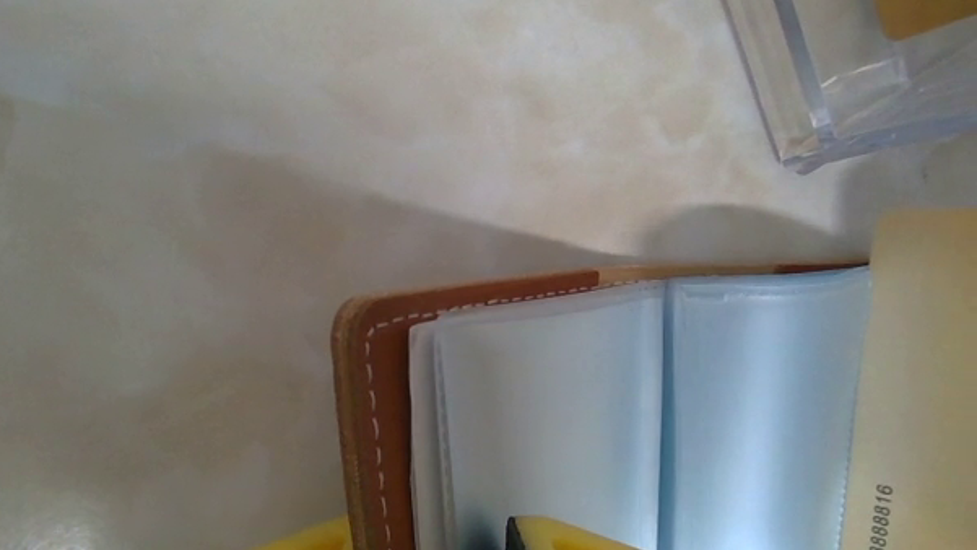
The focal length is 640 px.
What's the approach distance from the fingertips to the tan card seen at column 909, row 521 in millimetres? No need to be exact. 20
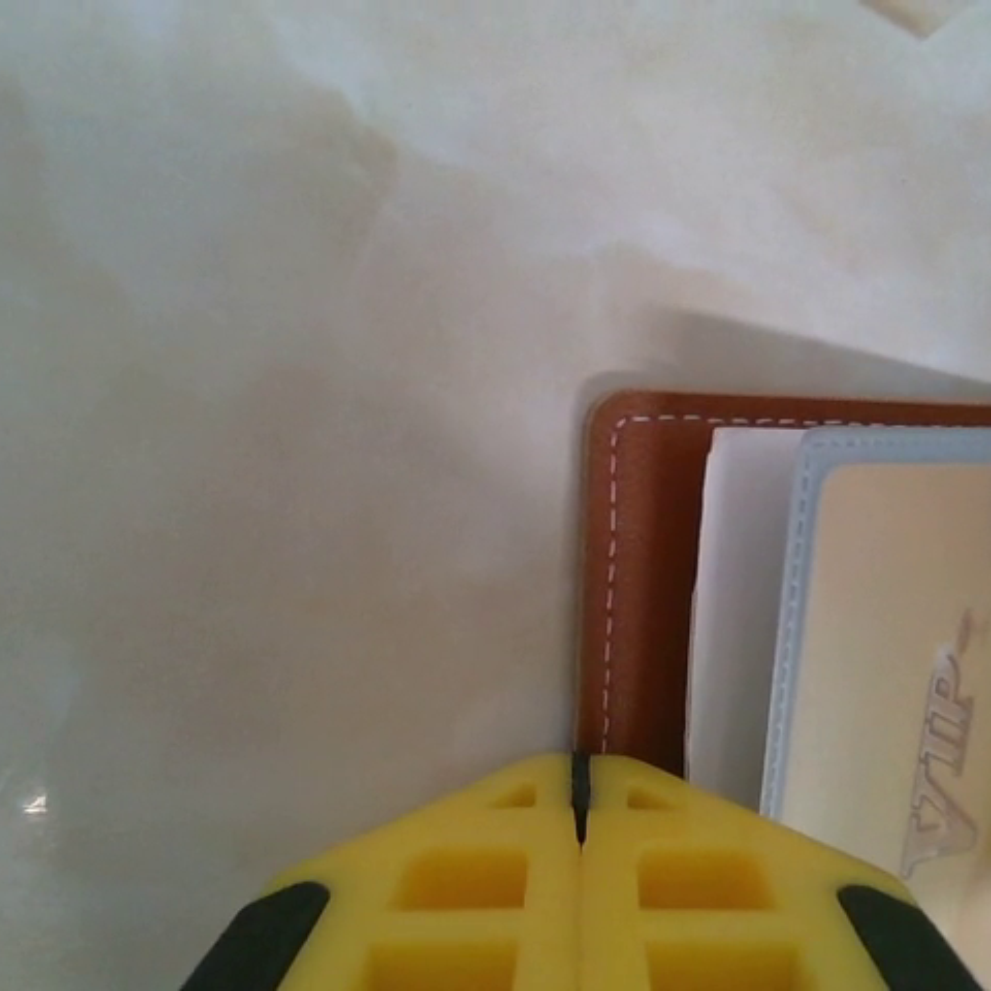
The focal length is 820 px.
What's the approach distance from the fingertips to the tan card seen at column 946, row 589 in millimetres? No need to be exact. 12
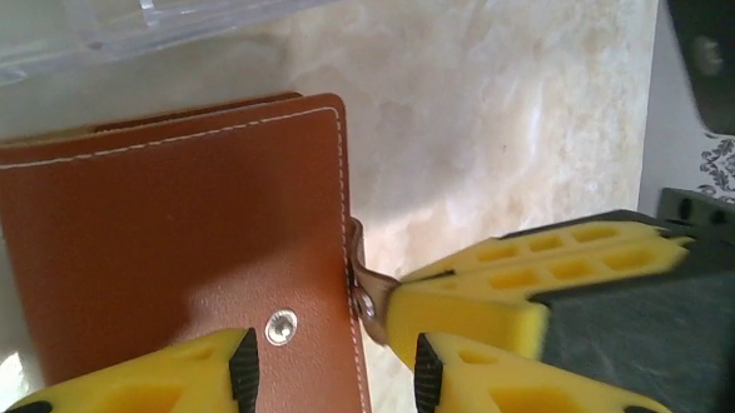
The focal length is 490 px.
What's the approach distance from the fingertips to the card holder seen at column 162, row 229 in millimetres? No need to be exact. 11
